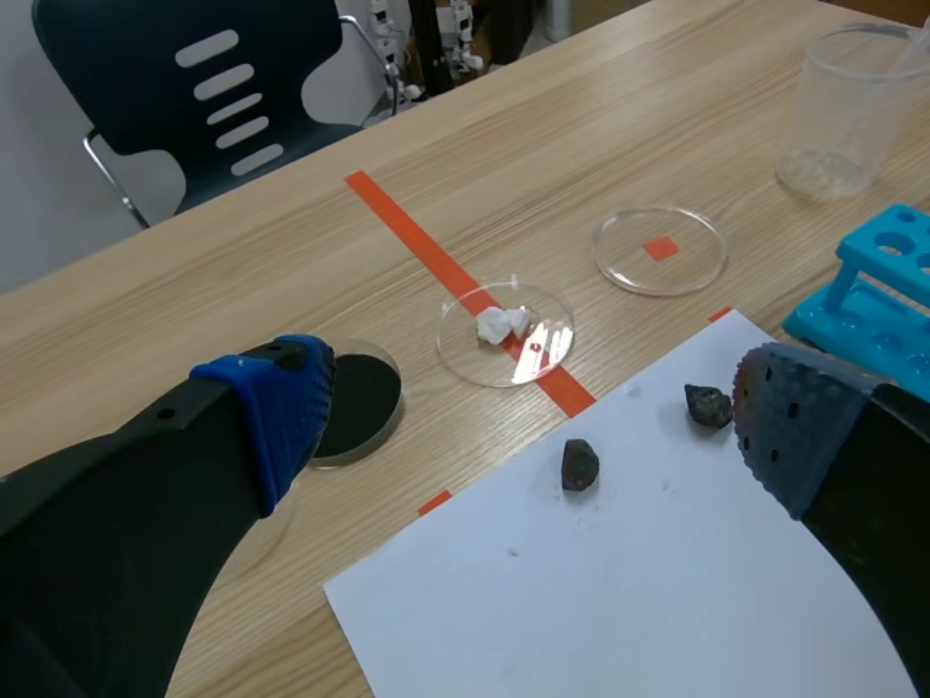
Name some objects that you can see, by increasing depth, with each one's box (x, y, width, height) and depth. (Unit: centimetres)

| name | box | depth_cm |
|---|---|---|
| white paper sheet | [326, 311, 589, 387] | 28.3 |
| black rock | [561, 439, 38, 53] | 29.6 |
| black rock | [684, 384, 48, 45] | 30.8 |
| blue test tube rack | [785, 205, 145, 195] | 33.2 |
| round black dish | [310, 353, 93, 114] | 35.8 |
| white crumpled tissue | [475, 307, 55, 38] | 36.8 |
| clear plastic cup | [776, 23, 154, 173] | 37.1 |
| clear glass dish | [436, 275, 139, 112] | 37.1 |
| clear glass dish | [593, 206, 135, 91] | 40.8 |
| dark plastic chair | [33, 0, 365, 227] | 96.4 |

